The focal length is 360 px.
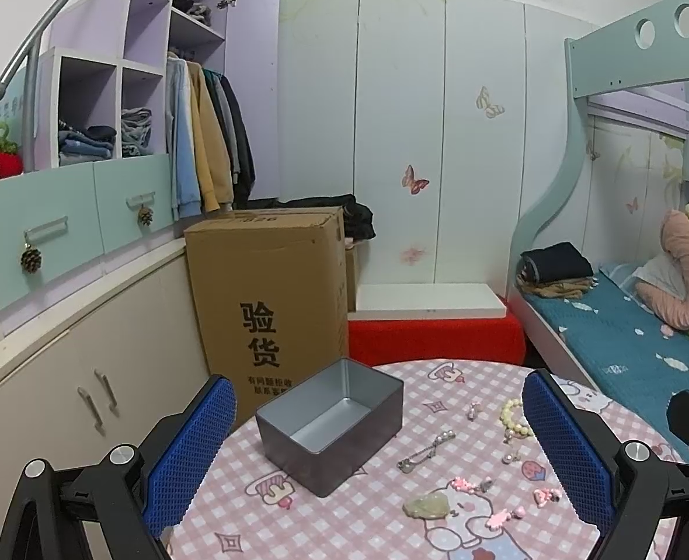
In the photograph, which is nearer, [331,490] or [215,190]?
[331,490]

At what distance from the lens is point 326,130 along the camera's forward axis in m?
1.535

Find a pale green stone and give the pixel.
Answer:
(428,504)

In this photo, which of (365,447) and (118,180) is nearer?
(365,447)

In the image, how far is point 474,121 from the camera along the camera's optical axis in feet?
4.781

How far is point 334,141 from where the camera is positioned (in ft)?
5.080

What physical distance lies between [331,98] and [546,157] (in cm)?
105.3

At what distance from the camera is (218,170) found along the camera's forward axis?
1179 millimetres

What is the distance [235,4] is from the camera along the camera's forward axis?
49.70 inches

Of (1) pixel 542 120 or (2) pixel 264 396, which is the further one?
(1) pixel 542 120

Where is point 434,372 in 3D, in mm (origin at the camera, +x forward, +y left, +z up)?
(511, -132, -137)

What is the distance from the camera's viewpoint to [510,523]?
0.256 m

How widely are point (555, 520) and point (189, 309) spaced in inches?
42.56

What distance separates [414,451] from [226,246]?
797 millimetres

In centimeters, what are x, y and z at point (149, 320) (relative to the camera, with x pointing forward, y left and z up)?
(85.8, 52.0, -10.7)

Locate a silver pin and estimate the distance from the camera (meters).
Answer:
(425,451), 0.366 meters

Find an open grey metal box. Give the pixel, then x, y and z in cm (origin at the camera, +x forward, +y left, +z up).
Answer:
(330, 425), at (41.7, 1.9, -17.7)

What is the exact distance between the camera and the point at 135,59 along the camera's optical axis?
0.933m

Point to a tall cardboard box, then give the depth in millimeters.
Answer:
(271,299), 1032 millimeters

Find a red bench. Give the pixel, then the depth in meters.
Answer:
[434, 337], 1.419 meters

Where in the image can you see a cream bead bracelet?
(516, 416)

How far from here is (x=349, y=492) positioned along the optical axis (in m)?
0.319

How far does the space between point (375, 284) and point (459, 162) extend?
70.9 centimetres
